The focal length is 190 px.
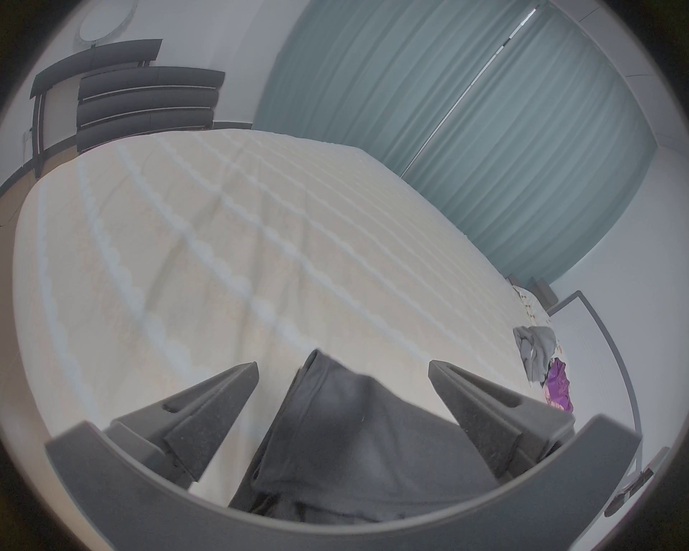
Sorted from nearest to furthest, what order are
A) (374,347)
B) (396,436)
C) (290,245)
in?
(396,436), (374,347), (290,245)

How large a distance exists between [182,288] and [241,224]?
0.339 ft

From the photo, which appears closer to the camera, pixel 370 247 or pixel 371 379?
pixel 371 379

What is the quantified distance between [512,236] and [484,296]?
120.9 cm

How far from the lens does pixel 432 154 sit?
1.164m

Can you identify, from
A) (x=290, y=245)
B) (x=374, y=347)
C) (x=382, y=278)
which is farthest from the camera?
(x=382, y=278)

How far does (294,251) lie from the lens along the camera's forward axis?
21.7cm

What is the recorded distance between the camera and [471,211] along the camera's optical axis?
1248 mm

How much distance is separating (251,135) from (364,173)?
0.408m

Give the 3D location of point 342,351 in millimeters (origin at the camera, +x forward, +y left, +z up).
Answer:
(171, 1, -73)

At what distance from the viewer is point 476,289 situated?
1.660ft

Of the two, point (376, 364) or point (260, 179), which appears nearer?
point (376, 364)

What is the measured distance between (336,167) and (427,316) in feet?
1.606

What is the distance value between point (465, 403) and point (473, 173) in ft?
5.277

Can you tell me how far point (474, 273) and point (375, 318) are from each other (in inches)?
23.57

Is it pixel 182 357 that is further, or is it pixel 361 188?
pixel 361 188

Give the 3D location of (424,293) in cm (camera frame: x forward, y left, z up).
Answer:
(31.6, -14.4, -3.2)

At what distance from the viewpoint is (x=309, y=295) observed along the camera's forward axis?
0.628ft

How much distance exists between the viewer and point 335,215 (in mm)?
319

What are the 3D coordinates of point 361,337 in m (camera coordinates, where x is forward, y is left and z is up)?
(0.192, -0.019, -0.066)

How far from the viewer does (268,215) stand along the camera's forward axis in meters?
0.232

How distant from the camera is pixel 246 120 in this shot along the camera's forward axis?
1458mm

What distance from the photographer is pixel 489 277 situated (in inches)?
29.22
